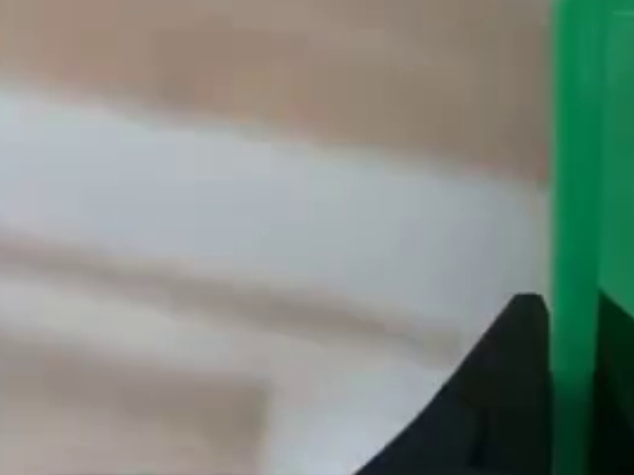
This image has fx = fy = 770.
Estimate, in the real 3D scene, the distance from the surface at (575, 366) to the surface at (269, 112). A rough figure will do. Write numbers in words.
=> Four inches.
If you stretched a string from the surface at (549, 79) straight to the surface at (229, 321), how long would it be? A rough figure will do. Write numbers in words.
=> Four inches.
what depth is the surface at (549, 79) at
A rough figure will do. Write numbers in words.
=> Five inches.
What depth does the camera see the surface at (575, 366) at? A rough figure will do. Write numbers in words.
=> Three inches.
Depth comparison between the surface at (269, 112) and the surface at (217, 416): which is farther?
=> The surface at (217, 416).
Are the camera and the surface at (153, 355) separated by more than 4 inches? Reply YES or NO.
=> YES.
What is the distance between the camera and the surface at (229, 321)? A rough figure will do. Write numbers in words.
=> Seven inches.
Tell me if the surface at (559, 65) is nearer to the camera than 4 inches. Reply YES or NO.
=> NO.
